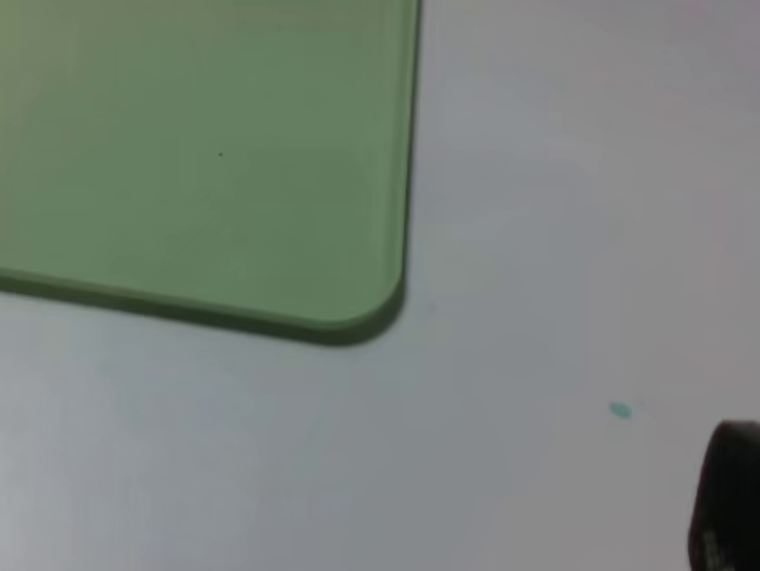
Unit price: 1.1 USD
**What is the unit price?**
1.1 USD

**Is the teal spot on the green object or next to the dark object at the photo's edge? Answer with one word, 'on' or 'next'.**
Next

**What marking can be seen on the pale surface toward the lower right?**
There is a small teal spot on it.

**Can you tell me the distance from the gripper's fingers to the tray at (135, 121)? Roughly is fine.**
approx 35 cm

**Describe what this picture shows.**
A flat green object with a rounded corner lies on a pale grey-white surface, with a small teal spot and part of a dark object at the lower right.

